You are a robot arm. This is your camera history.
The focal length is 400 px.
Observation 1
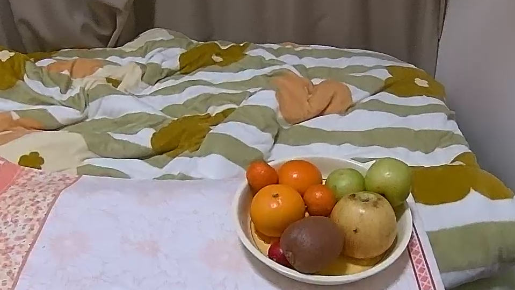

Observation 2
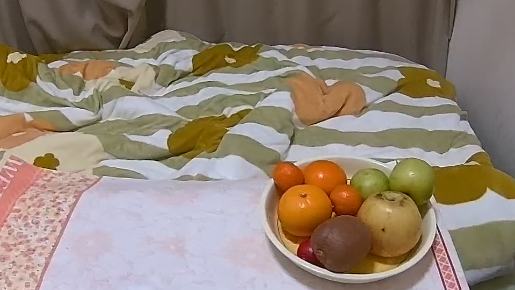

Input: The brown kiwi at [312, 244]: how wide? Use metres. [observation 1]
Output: 0.058
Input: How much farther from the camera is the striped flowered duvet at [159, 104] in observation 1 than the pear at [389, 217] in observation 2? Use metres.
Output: 0.650
